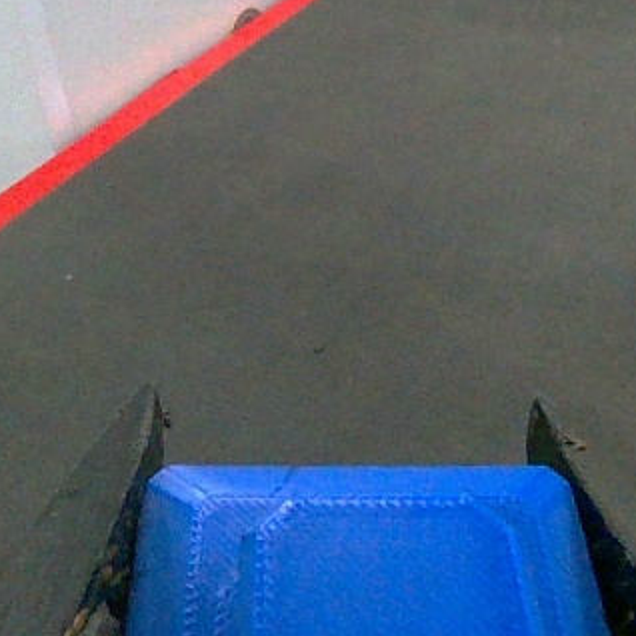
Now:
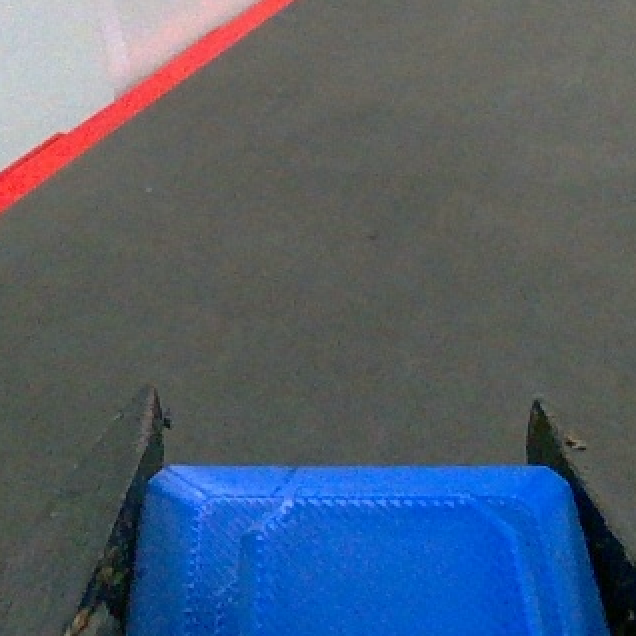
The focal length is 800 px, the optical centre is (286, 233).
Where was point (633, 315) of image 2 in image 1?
[623, 475]
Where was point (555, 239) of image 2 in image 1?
[533, 359]
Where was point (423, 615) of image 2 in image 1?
on the gripper
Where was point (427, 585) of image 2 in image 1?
on the gripper
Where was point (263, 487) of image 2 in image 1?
on the gripper
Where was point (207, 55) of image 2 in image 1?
[159, 102]
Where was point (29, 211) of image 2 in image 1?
out of view
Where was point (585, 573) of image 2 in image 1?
on the gripper
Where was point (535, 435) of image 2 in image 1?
on the gripper
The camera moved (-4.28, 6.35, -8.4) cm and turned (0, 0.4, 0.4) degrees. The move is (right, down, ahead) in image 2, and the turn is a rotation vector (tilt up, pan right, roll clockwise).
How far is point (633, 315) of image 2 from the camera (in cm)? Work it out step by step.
In image 1: (623, 475)
Lens distortion: small
Corrected for the turn = (623, 475) rotated by (0, -0.4, -0.4) degrees = (618, 472)
Shift in y = 472 - 315 = 157 px
Pixels from centre = 472 - 233 = 239 px
Depth = (focal length * move down - pixels from centre * move ahead) / shift = (800 * 6.35 - 239 * (-8.4)) / 157 = (5080 - (-2007.6)) / 157 = 7087.6 / 157 = 45.1 cm
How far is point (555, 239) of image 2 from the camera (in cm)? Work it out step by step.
In image 1: (533, 359)
Lens distortion: small
Corrected for the turn = (533, 359) rotated by (0, -0.4, -0.4) degrees = (528, 357)
Shift in y = 357 - 239 = 118 px
Pixels from centre = 357 - 233 = 124 px
Depth = (focal length * move down - pixels from centre * move ahead) / shift = (800 * 6.35 - 124 * (-8.4)) / 118 = (5080 - (-1041.6)) / 118 = 6121.6 / 118 = 51.9 cm
